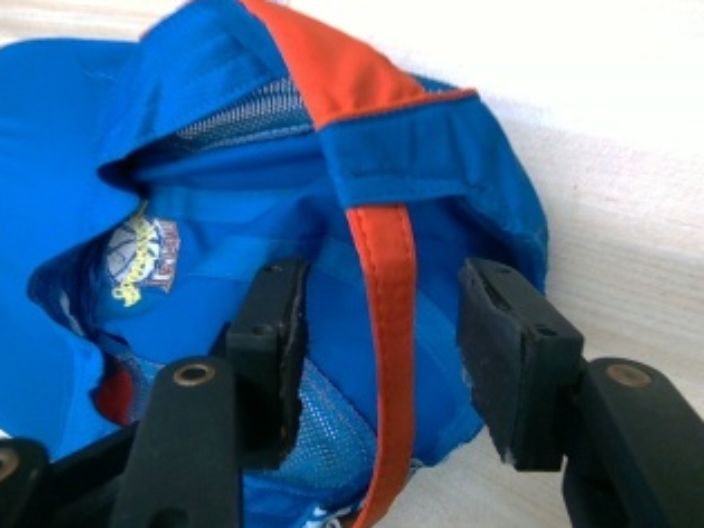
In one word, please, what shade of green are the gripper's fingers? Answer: Black
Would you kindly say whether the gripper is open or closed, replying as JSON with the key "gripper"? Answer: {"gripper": "open"}
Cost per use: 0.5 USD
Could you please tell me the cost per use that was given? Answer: 0.5 USD per use
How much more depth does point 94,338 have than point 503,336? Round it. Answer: Just about 13 cm.
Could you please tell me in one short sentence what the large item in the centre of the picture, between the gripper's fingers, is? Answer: It is a cap.
